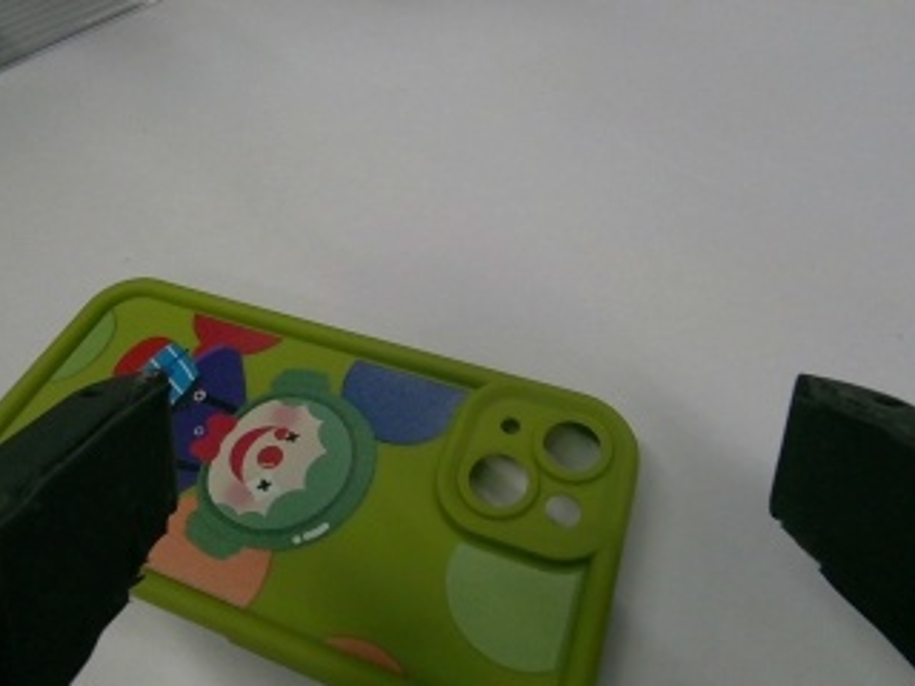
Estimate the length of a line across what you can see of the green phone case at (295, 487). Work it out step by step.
Physical span ≈ 7.7 cm
Opposite edges: (252, 649), (338, 329)
Span in pixels = √((338 - 252)² + (649 - 329)²) = 331 px
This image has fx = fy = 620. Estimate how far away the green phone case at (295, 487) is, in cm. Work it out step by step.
Distance from the camera = focal length · physical span / span in pixels = 620 · 7.7 / 331 = 14.4 cm
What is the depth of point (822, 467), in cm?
8.0
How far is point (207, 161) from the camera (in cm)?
23.3
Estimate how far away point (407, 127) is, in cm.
23.5
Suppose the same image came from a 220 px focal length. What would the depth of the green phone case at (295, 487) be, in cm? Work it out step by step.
Distance from the camera = focal length · physical span / span in pixels = 220 · 7.7 / 331 = 5.1 cm
